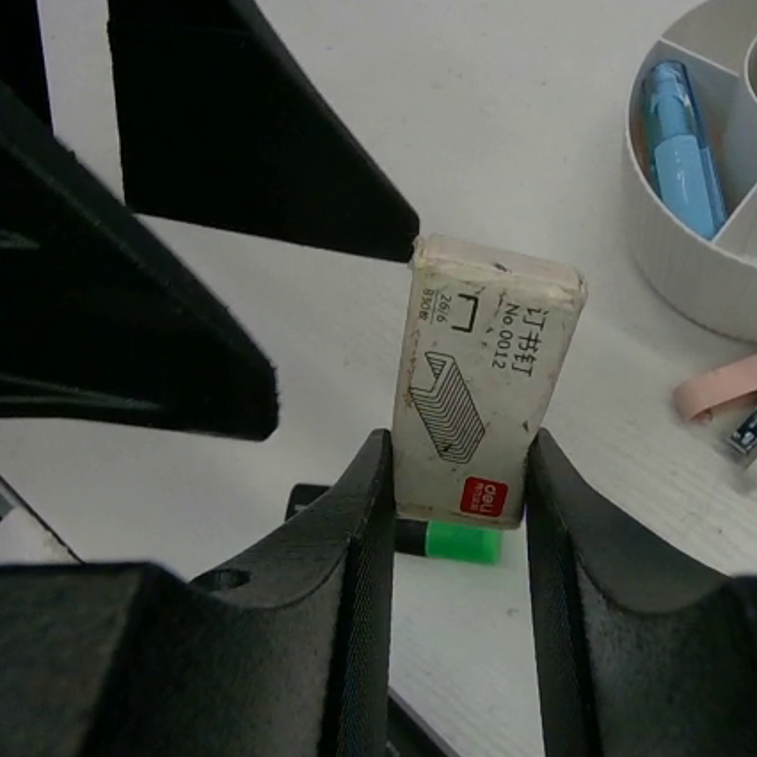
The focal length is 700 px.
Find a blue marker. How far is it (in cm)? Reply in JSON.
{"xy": [683, 148], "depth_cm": 29.1}
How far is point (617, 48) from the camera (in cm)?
42.0
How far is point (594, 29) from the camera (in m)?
0.43
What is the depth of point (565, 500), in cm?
10.2
